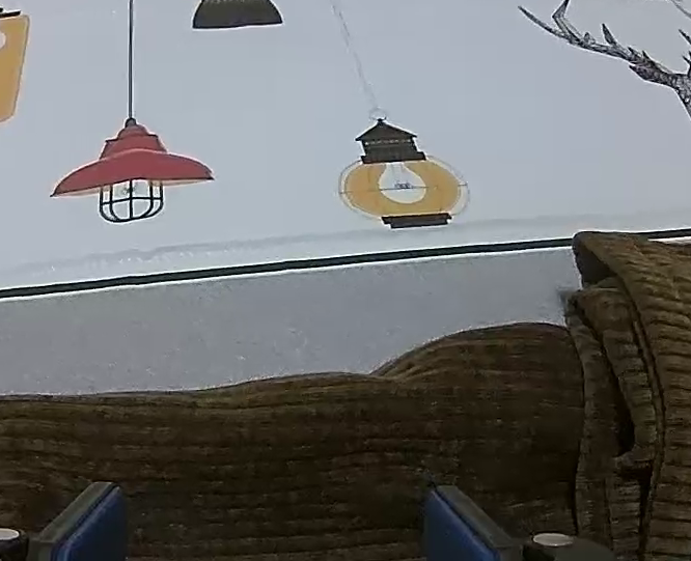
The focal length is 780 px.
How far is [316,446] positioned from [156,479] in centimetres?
5.6

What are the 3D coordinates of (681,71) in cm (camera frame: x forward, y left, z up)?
(50.8, -24.4, 15.2)

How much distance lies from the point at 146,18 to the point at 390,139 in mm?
193

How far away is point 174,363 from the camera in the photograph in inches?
12.60

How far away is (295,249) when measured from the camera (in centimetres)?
36.6

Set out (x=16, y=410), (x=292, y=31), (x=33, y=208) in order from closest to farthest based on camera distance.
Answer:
(x=16, y=410), (x=33, y=208), (x=292, y=31)

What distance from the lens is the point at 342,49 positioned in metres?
0.477

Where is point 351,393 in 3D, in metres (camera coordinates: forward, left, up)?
(0.267, -0.002, -0.039)

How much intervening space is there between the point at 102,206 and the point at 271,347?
11.9 centimetres

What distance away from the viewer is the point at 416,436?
0.263 meters

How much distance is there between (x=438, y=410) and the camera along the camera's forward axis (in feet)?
0.874

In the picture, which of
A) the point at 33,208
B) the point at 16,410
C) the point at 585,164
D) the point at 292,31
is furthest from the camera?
the point at 292,31

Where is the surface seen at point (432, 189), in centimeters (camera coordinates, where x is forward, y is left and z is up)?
(40.2, -4.5, 4.8)

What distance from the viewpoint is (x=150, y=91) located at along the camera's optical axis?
0.434 metres

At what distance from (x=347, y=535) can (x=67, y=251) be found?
194 mm

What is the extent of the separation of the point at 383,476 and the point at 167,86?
280 mm

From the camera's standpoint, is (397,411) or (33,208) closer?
(397,411)

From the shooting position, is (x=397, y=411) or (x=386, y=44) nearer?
(x=397, y=411)

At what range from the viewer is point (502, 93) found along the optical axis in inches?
18.17

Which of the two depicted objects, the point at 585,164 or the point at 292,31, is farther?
the point at 292,31

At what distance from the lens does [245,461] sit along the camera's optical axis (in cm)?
25.5

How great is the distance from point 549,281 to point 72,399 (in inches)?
9.03

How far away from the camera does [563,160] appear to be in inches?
16.87
